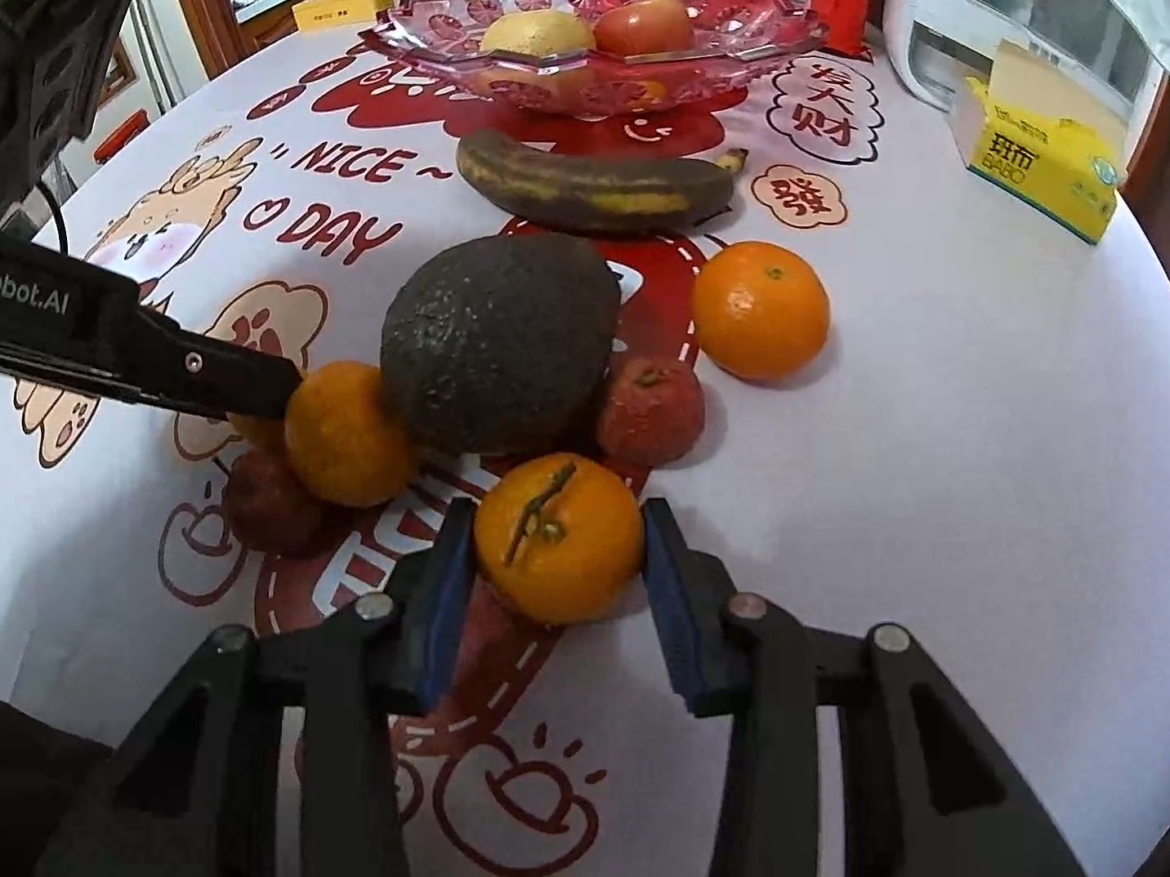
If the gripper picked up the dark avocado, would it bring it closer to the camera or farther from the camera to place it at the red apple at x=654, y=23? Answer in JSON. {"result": "farther"}
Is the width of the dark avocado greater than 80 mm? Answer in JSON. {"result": false}
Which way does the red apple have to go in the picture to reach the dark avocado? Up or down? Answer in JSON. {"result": "down"}
